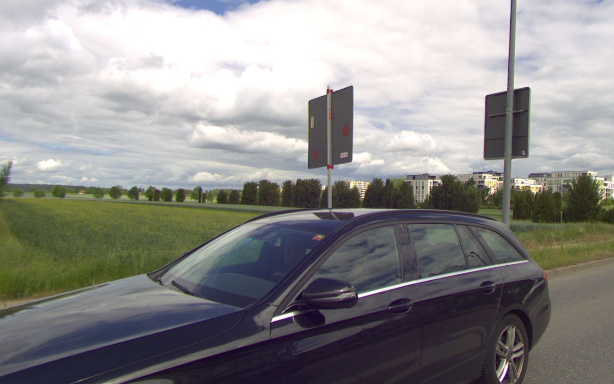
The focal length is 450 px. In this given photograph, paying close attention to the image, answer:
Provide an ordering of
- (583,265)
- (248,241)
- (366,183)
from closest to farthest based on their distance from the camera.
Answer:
(248,241), (583,265), (366,183)

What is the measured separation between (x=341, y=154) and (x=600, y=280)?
6.28 metres

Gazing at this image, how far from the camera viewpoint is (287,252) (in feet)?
12.8

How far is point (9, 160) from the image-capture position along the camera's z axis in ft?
76.7

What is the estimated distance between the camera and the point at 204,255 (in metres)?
3.55

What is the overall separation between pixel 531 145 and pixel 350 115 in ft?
20.7

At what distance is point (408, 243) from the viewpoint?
3.08m

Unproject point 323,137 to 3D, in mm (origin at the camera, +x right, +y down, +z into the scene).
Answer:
(242, -742, 6447)

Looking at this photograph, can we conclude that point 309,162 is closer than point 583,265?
Yes

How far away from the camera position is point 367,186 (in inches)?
2650

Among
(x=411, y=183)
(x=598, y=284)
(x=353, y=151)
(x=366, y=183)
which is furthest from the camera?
(x=366, y=183)

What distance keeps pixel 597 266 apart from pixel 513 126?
3.88 m

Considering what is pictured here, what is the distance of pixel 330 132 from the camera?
6.22 metres

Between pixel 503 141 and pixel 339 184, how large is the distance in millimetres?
61567

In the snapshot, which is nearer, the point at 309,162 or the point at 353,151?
the point at 353,151

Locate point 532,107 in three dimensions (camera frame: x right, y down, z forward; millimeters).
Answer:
(5275, -1898, 10260)

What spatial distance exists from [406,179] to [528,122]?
168ft

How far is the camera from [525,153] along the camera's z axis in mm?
10369

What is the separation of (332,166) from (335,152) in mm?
199

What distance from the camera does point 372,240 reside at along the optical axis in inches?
124

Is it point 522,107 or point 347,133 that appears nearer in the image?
point 347,133

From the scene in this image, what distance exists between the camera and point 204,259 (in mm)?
3579

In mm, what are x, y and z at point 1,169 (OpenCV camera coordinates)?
(-14666, -1034, 22571)
